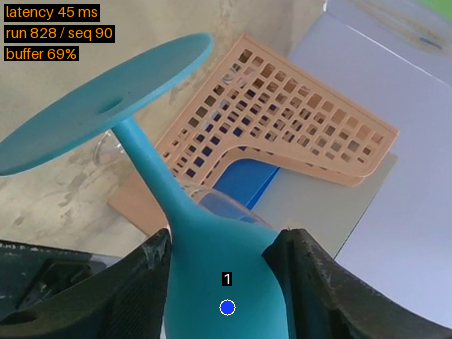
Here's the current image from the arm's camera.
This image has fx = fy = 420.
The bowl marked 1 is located 3 centimeters from the end effector's fingertips.
